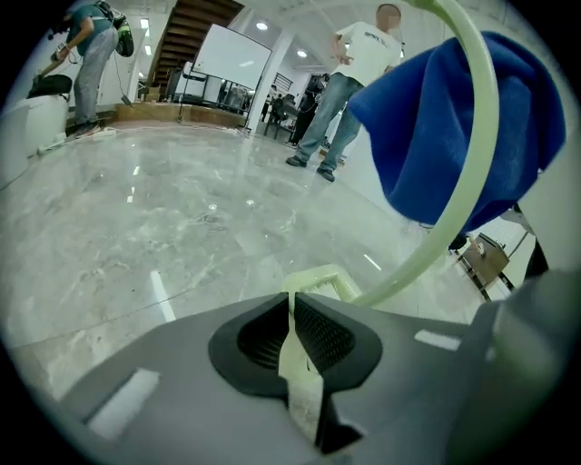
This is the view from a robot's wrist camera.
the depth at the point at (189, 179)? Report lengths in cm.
Roughly 38.1cm.
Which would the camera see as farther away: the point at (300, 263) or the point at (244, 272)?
The point at (300, 263).
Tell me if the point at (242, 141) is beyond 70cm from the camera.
Yep.
